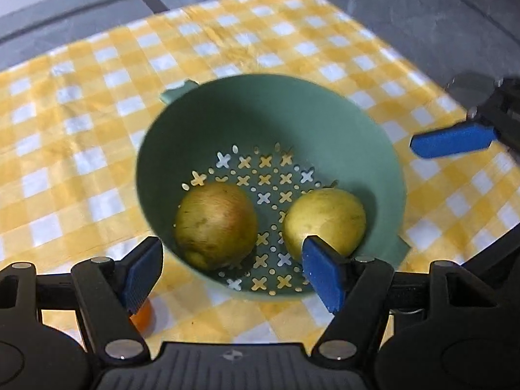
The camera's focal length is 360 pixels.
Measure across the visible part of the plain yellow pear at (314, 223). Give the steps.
True size ≈ 6.6 cm
Endpoints: (281, 227), (366, 218)
Size in the image = √((366 − 281)² + (227 − 218)²) = 85 px
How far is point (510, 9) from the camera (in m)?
1.742
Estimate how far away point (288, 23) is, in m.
0.519
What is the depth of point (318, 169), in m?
0.345
